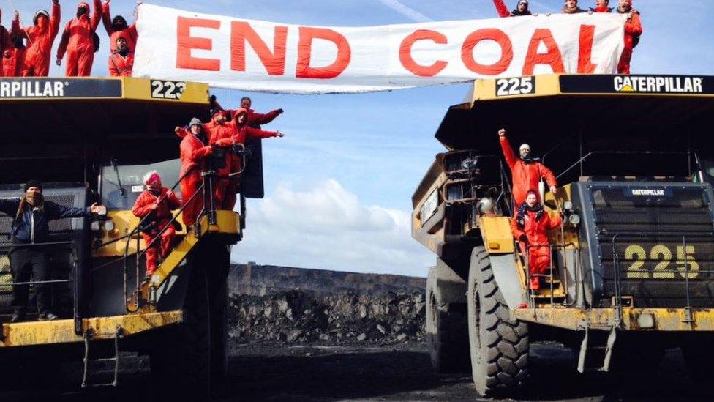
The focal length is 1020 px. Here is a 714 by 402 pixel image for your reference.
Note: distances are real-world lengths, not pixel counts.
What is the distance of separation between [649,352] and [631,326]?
319 cm

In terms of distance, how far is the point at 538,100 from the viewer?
967 cm

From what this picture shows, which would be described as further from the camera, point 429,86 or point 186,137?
point 429,86

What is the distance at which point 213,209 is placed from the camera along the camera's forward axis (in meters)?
9.13

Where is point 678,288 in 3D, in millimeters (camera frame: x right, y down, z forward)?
(2850, 772, 9055)

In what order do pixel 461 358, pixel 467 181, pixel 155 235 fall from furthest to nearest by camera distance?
pixel 461 358
pixel 467 181
pixel 155 235

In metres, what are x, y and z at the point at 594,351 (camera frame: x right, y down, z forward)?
(2.01, 1.28, 8.66)

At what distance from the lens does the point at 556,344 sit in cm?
1730

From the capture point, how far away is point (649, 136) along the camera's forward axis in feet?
33.6

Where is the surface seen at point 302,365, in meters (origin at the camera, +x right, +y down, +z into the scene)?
(-0.71, 2.14, 13.27)

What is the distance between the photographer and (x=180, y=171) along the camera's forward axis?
9.68 metres

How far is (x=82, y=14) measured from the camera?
447 inches

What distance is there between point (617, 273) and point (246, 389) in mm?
4176

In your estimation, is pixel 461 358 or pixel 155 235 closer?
pixel 155 235

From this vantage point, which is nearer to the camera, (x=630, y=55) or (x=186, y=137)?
(x=186, y=137)

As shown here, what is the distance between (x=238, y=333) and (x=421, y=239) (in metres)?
5.85

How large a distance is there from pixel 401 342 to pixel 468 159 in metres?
7.71

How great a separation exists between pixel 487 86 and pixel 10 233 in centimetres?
452

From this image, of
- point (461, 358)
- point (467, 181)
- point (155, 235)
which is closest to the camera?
point (155, 235)

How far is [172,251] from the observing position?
8.88m

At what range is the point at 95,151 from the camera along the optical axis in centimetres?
994

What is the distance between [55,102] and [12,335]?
220 centimetres

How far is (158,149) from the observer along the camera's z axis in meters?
9.90
